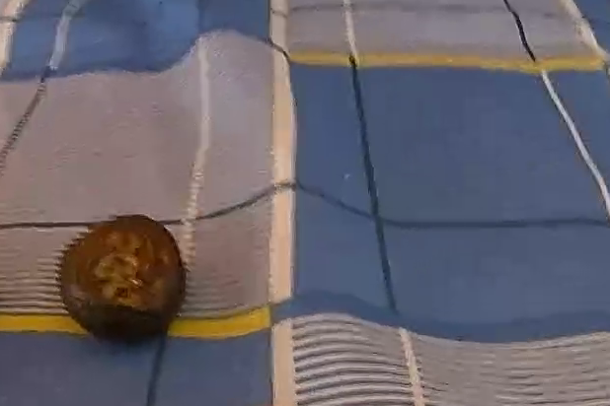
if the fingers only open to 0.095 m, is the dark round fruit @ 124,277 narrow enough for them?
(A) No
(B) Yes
(B) Yes
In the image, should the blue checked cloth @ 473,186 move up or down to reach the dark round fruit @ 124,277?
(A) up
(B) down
(B) down
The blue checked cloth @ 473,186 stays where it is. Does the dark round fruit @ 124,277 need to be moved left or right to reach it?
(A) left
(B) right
(B) right
